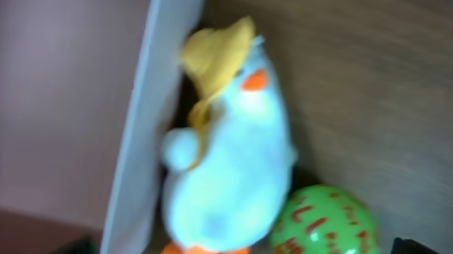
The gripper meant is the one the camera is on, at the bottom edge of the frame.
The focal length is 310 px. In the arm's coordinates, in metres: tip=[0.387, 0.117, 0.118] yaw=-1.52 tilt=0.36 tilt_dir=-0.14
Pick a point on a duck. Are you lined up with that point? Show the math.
Duck: pixel (226, 167)
Where the gripper would land: (242, 192)
Error right in the image ≈ -0.008 m
Error up in the image ≈ 0.013 m
Image right, in the arm's axes = (cos(yaw), sin(yaw)) = (cos(-1.52), sin(-1.52)) = (0.051, -0.999)
Image up, in the arm's axes = (-sin(yaw), cos(yaw)) = (0.999, 0.051)
Move = error right × image right + error up × image up = -0.008 × (0.051, -0.999) + 0.013 × (0.999, 0.051) = (0.013, 0.009) m
Goal = tip + move = (0.387, 0.117) + (0.013, 0.009) = (0.400, 0.126) m
Length of the move = √(0.013² + 0.009²) = 0.016 m
Lined up (within 0.02 m)? 0.016 < 0.02, so yes
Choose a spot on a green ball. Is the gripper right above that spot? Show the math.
Green ball: pixel (324, 239)
Where the gripper would land: (242, 192)
Error right in the image ≈ 0.044 m
Error up in the image ≈ -0.024 m
Image right, in the arm's axes = (cos(yaw), sin(yaw)) = (cos(-1.52), sin(-1.52)) = (0.051, -0.999)
Image up, in the arm's axes = (-sin(yaw), cos(yaw)) = (0.999, 0.051)
Move = error right × image right + error up × image up = 0.044 × (0.051, -0.999) + (-0.024) × (0.999, 0.051) = (-0.022, -0.045) m
Goal = tip + move = (0.387, 0.117) + (-0.022, -0.045) = (0.365, 0.072) m
Length of the move = √((-0.022)² + (-0.045)²) = 0.050 m
Lined up (within 0.02 m)? 0.050 ≥ 0.02, so no
